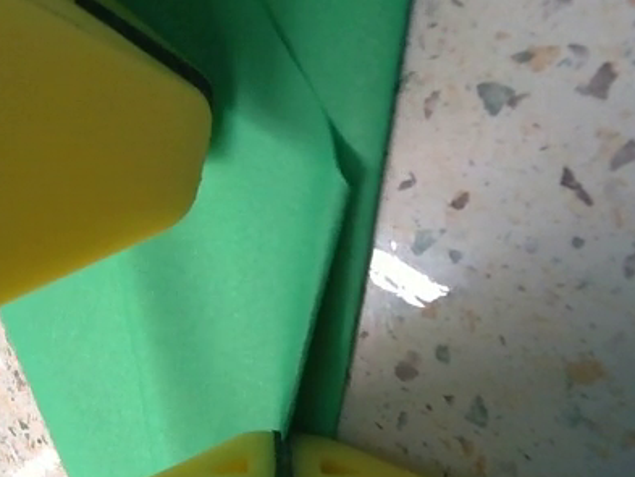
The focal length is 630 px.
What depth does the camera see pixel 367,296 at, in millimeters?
Maybe 81 mm.
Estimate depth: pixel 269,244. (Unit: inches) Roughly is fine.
It's about 3 in away.
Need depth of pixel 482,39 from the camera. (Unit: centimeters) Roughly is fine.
7 cm from the camera.
